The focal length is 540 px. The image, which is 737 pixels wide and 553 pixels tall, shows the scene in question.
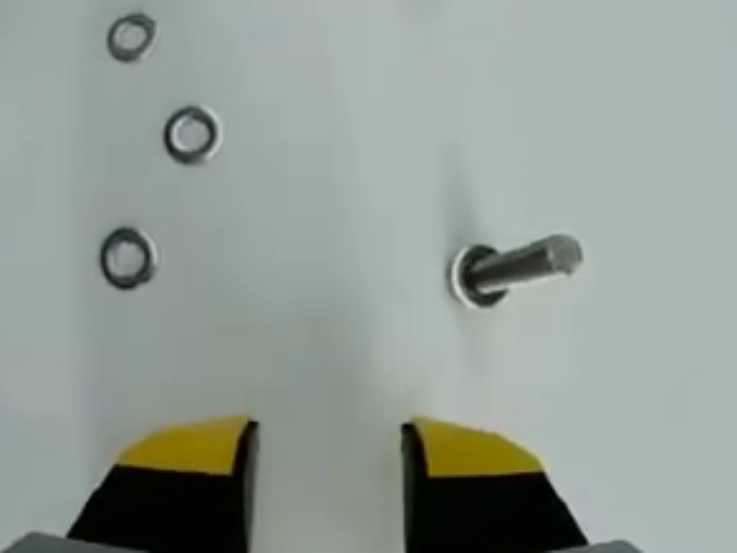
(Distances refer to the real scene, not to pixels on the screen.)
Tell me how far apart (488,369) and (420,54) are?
0.11 m

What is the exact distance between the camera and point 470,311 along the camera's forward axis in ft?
0.56

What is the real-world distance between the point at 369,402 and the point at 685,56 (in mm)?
196

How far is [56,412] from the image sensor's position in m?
0.15

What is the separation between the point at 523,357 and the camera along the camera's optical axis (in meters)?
0.17

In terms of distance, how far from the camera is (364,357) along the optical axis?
16.4 centimetres

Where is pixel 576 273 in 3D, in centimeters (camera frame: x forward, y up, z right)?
(17.6, -0.1, 7.2)

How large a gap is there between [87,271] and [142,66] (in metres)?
0.07

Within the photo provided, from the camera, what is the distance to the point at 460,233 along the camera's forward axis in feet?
0.56

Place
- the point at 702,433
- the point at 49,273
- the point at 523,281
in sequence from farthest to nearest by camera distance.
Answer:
the point at 702,433 → the point at 49,273 → the point at 523,281

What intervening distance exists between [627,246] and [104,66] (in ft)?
0.65

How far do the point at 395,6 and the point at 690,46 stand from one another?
5.53 inches

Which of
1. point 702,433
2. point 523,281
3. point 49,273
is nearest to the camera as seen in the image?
point 523,281

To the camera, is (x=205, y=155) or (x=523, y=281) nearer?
(x=523, y=281)

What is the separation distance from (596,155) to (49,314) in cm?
19.8

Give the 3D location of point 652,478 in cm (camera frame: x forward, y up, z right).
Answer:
(17.5, -8.1, 10.9)

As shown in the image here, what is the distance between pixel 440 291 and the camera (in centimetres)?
16.9

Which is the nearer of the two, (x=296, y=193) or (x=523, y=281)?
(x=523, y=281)

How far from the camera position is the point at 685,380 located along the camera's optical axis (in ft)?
0.59

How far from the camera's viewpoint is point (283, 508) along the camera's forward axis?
157 millimetres

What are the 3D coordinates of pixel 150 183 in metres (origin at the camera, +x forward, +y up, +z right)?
(0.159, 0.029, -0.069)

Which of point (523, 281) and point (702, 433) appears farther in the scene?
point (702, 433)

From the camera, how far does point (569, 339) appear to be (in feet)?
0.57
